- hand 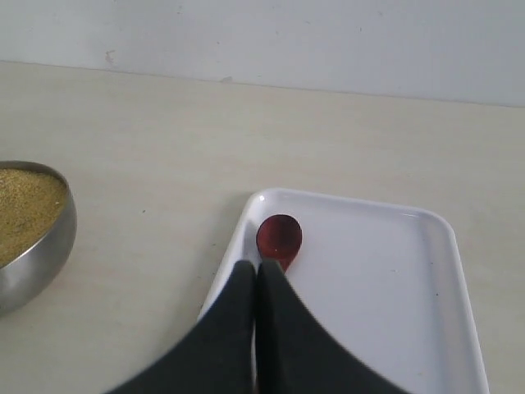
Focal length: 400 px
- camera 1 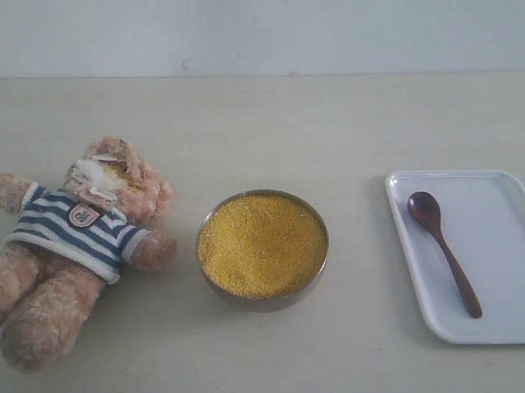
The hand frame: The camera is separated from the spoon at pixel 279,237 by 15 inches.
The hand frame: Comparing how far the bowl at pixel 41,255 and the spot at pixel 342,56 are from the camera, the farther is the spot at pixel 342,56.
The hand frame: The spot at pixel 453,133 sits 21 inches from the camera.
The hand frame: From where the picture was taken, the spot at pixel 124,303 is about 13 inches away.
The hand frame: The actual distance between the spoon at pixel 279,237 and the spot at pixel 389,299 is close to 4 inches.
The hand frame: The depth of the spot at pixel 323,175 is 18 inches.
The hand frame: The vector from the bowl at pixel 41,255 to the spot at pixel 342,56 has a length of 20 inches.
